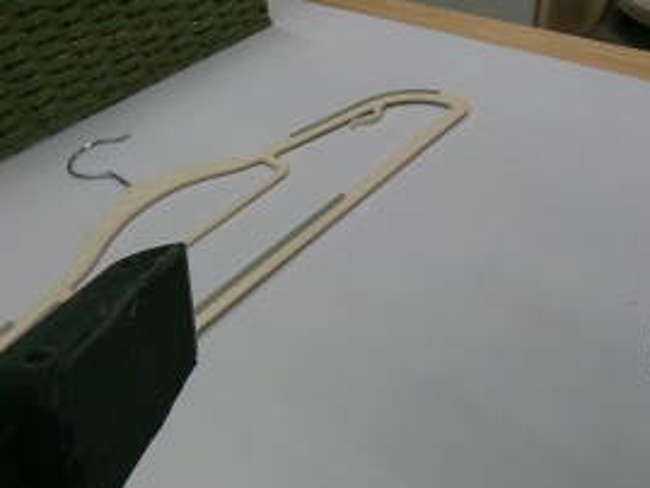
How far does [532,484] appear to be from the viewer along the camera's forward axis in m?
0.191

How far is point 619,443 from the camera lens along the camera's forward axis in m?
0.195

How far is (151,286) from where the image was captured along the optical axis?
0.270 feet

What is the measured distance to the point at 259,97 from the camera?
0.429m

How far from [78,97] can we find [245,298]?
0.836ft

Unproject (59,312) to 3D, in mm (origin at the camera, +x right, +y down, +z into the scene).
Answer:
(-35, 9, 74)

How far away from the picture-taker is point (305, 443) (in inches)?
8.57

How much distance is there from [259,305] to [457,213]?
12.4 centimetres

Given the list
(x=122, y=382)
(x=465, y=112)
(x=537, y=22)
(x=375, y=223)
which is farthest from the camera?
(x=537, y=22)

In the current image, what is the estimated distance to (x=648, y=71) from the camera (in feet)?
1.368

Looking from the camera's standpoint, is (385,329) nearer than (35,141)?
Yes

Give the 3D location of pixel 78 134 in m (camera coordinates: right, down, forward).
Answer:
(-0.189, -0.086, 0.424)

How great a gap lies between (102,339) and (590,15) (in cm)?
197.3

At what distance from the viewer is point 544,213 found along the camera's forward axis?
0.953ft

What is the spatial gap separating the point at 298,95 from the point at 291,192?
4.79 inches

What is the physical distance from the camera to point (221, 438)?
22.5 cm

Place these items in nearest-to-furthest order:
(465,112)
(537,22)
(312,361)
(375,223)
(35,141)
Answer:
1. (312,361)
2. (375,223)
3. (465,112)
4. (35,141)
5. (537,22)

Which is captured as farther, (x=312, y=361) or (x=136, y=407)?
(x=312, y=361)

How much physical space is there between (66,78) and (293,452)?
342mm

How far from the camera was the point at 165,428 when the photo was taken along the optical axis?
0.232 meters

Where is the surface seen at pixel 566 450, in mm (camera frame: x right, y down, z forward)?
(94, 81, 198)

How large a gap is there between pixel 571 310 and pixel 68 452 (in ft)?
0.757

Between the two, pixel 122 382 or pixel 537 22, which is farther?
pixel 537 22
